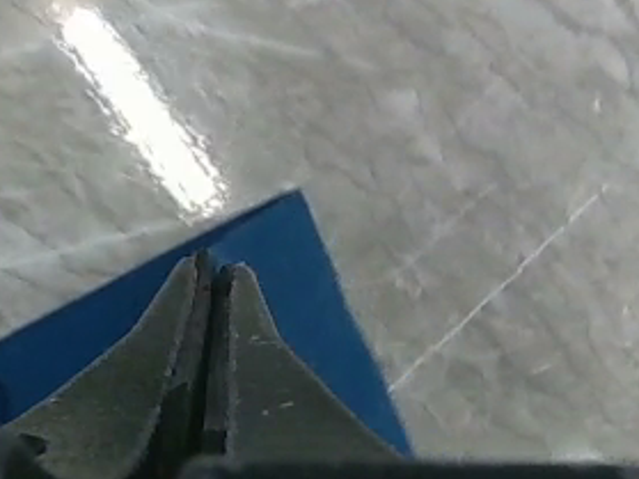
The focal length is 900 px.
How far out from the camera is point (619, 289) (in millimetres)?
261

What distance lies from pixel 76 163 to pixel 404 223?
8.8 cm

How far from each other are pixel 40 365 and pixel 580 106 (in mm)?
162

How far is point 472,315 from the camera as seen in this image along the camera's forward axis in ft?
0.819

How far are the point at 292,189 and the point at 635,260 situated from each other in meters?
0.102

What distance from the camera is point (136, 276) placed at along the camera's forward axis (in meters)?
0.225

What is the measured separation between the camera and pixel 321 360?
237mm

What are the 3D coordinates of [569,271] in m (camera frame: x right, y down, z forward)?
(0.069, 0.009, 0.257)

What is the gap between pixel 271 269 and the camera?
23.3cm

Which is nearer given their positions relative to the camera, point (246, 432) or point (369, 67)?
point (246, 432)

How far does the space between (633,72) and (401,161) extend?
0.074 m

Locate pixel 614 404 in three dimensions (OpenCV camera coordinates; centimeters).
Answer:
(8.3, 4.6, 26.2)

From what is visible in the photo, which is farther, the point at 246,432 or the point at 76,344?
the point at 76,344

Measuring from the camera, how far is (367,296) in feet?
0.793

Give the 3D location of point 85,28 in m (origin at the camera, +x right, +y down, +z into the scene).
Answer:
(-0.059, -0.053, 0.220)

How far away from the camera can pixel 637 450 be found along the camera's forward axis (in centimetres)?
26.4

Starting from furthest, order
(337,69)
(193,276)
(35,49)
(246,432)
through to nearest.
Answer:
1. (337,69)
2. (35,49)
3. (193,276)
4. (246,432)

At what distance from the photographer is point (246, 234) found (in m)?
0.231

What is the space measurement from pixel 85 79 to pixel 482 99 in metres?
0.107

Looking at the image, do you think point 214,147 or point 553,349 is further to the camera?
point 553,349

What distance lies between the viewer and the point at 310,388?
0.093 meters

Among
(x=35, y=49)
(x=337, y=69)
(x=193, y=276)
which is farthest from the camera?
(x=337, y=69)

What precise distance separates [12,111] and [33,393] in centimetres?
6.9
